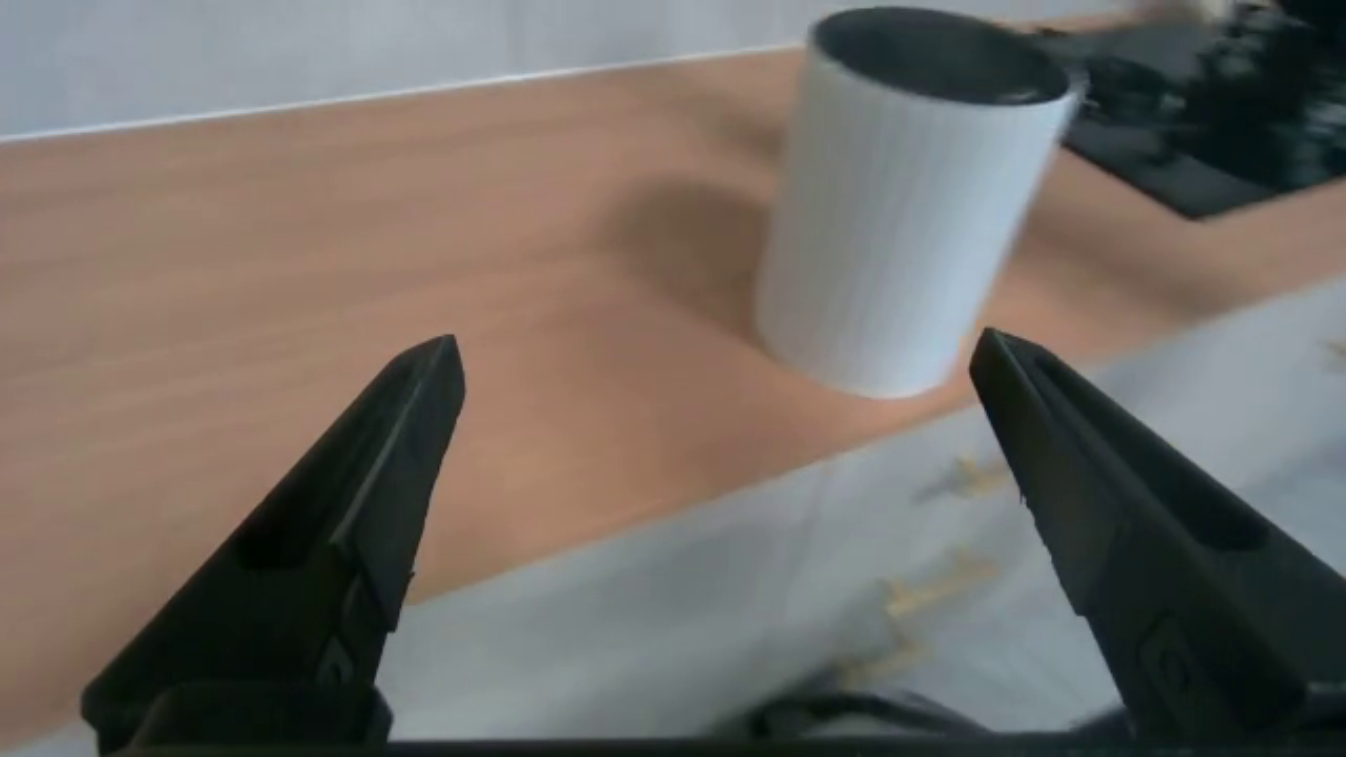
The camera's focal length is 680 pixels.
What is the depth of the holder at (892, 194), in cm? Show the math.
Actual span ≈ 13.6 cm
Opposite edges: (789, 144), (1009, 250)
Span in pixels = √((1009 - 789)² + (250 - 144)²) = 244 px
Distance from the camera = focal length × actual span / span in pixels = 680 × 13.6 / 244 = 37.9 cm
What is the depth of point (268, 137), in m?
0.601
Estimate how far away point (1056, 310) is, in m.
0.532
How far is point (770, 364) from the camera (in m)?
0.454
